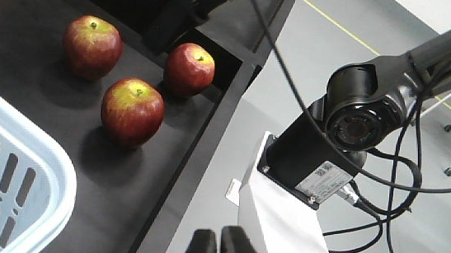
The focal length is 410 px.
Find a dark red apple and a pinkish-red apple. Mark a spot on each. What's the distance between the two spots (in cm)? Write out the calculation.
Dark red apple: at (91, 40), depth ≈ 51.3 cm
Pinkish-red apple: at (132, 110), depth ≈ 47.0 cm
Difference in the image plane ≈ 11.0 cm
Depth difference = 51.3 - 47.0 = 4.3 cm
Distance = √(difference in the image plane² + depth difference²) = √(11.0² + 4.3²) = 11.8 cm
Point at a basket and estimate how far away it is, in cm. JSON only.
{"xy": [20, 178], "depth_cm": 30.8}
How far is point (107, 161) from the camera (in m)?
0.500
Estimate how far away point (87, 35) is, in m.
0.512
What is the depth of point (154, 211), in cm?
45.9
